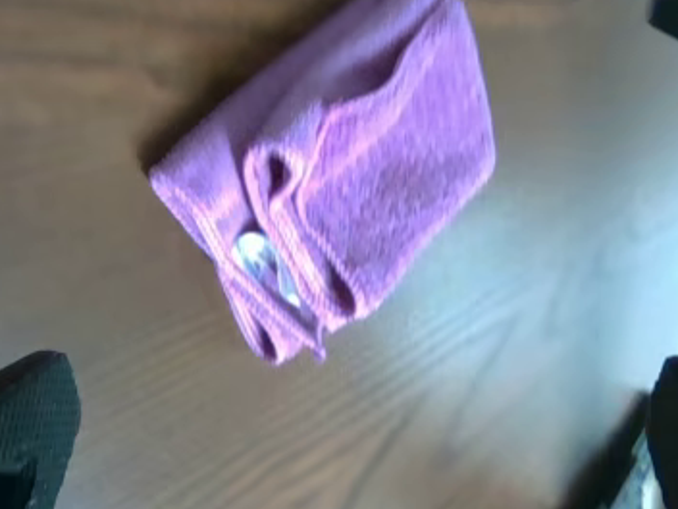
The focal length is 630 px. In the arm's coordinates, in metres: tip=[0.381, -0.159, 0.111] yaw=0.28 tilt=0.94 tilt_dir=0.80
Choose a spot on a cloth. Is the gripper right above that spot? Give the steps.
Cloth: at (338, 160)
Going straight down, the gripper lands at: (12, 268)
Error right in the image ≈ 0.097 m
Error up in the image ≈ 0.029 m
Image right, in the arm's axes = (cos(yaw), sin(yaw)) = (cos(0.28), sin(0.28)) = (0.961, 0.276)
Image up, in the arm's axes = (-sin(yaw), cos(yaw)) = (-0.276, 0.961)
Move = error right × image right + error up × image up = 0.097 × (0.961, 0.276) + 0.029 × (-0.276, 0.961) = (0.085, 0.055) m
New position = tip + move = (0.381, -0.159) + (0.085, 0.055) = (0.466, -0.104) m
Length of the move = √(0.085² + 0.055²) = 0.101 m
Lined up (within 0.02 m)? 0.101 ≥ 0.02, so no
